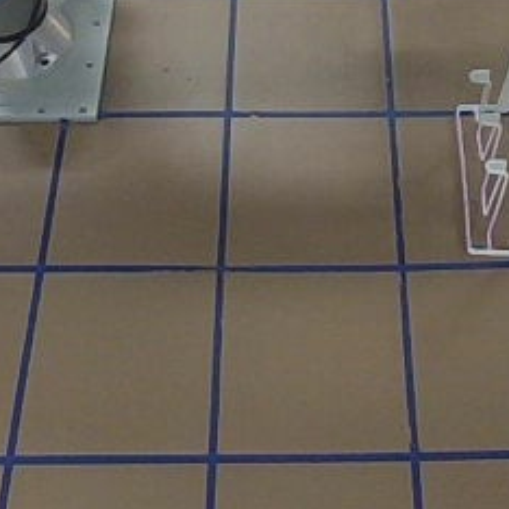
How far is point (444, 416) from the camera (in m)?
0.969
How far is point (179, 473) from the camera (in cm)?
93.9
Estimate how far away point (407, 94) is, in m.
1.196
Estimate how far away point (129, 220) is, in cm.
109.9
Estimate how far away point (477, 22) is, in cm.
126.5
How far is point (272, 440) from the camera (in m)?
0.956
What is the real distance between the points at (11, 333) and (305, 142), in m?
0.468
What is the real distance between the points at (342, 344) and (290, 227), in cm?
17.5
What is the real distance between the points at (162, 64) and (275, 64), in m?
0.173
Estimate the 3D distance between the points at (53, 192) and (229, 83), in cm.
30.0
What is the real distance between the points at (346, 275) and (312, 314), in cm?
7.0
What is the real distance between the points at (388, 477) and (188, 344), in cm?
29.1
